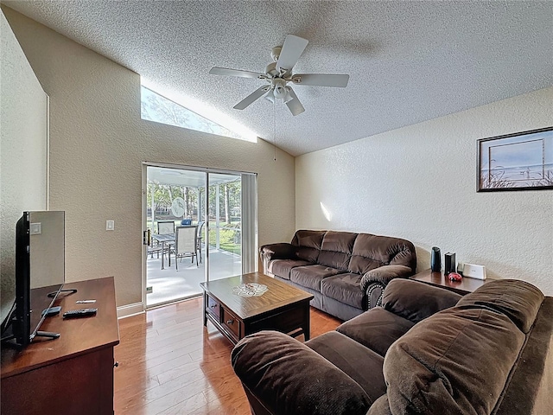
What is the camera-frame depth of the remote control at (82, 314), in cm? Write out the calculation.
Edges: (62, 315), (96, 312)
True span across the view ≈ 22.6 cm
Apparent span = √((96 − 62)² + (315 − 312)²) = 34 px
Focal length ≈ 240 px
Distance = focal length × true span / apparent span = 240 × 22.6 / 34 = 159.5 cm
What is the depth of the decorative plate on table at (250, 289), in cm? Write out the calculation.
Edges: (233, 291), (268, 288)
True span across the view ≈ 37.7 cm
Apparent span = √((268 − 233)² + (291 − 288)²) = 35 px
Distance = focal length × true span / apparent span = 240 × 37.7 / 35 = 258.5 cm
